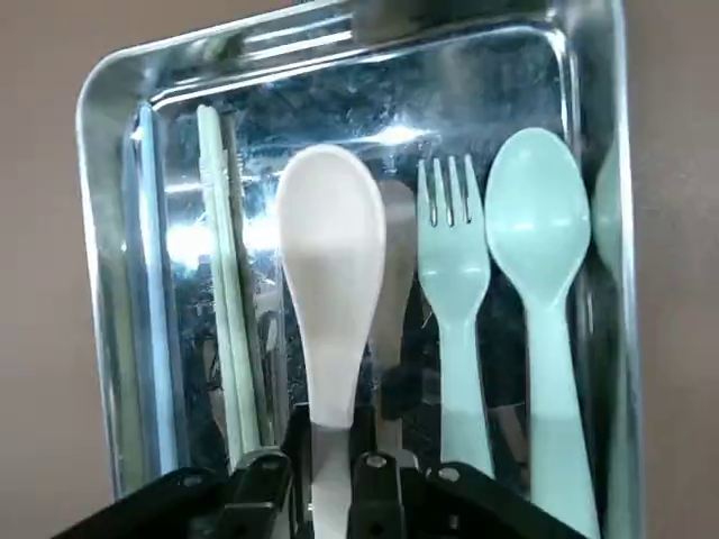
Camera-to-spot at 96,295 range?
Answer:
roughly 18.5 centimetres
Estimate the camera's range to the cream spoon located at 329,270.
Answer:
roughly 13.7 centimetres
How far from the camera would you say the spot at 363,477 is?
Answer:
roughly 10.2 centimetres
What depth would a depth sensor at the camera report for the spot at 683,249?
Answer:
roughly 14.0 centimetres
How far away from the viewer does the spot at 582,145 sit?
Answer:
roughly 14.4 centimetres
